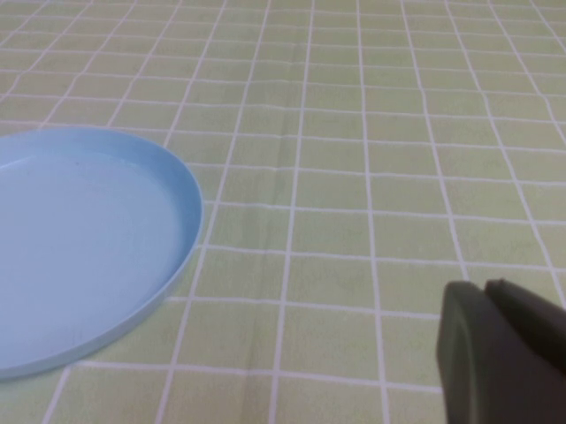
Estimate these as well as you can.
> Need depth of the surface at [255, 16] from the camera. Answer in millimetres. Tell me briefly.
The depth is 585 millimetres.
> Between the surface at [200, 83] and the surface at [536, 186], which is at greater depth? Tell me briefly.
The surface at [200, 83], it's more distant.
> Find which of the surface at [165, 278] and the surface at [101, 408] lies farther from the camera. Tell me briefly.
I'd go with the surface at [165, 278].
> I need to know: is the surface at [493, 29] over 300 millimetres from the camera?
yes
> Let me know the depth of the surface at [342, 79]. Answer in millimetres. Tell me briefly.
It's about 478 millimetres away.
